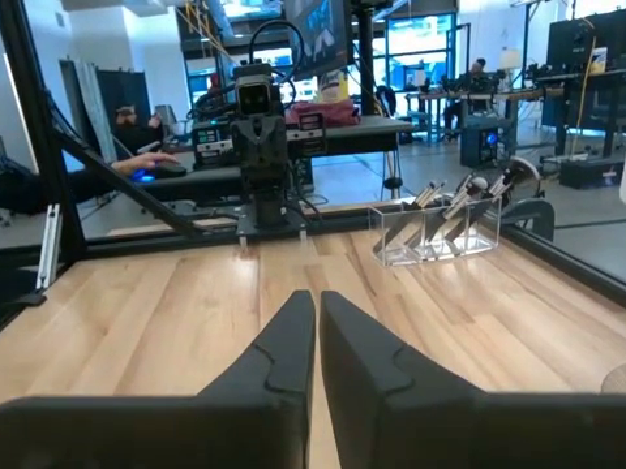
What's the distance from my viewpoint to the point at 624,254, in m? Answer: Depth: 2.49 m.
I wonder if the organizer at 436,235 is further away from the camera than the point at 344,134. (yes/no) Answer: No
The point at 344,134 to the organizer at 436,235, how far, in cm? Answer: About 54 cm, straight-line.
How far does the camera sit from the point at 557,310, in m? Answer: Approximately 0.48 m.
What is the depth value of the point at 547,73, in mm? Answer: Looks like 4238 mm.
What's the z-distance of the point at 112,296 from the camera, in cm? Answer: 57 cm.
